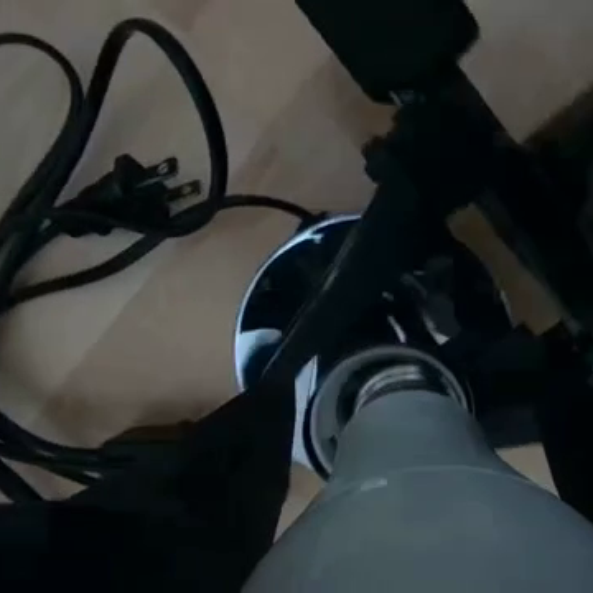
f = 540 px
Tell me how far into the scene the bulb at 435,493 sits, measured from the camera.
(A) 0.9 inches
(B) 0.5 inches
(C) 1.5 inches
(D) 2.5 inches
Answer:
D
